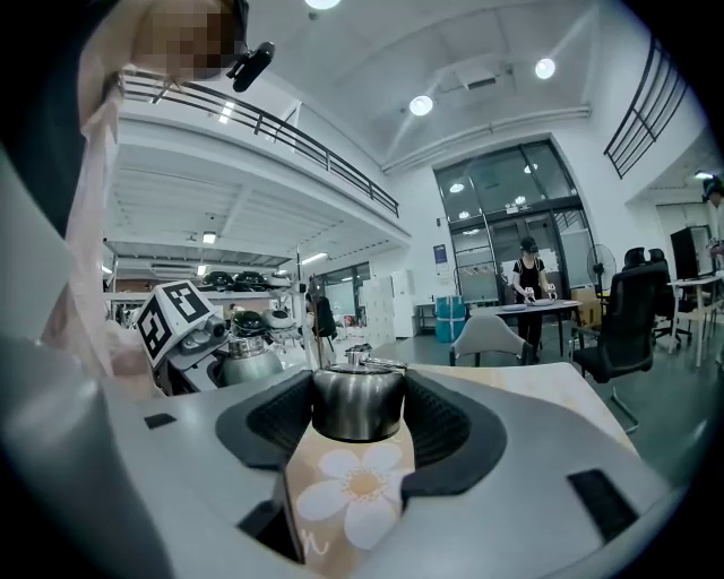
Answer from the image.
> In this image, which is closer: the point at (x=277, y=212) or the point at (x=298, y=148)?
the point at (x=298, y=148)
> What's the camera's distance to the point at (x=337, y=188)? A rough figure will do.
2.3 meters
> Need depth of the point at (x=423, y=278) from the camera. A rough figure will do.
4.2 meters
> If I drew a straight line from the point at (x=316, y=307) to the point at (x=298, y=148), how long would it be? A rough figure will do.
2.5 meters
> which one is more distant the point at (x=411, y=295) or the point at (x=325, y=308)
the point at (x=411, y=295)
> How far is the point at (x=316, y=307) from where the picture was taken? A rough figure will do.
2.3 meters
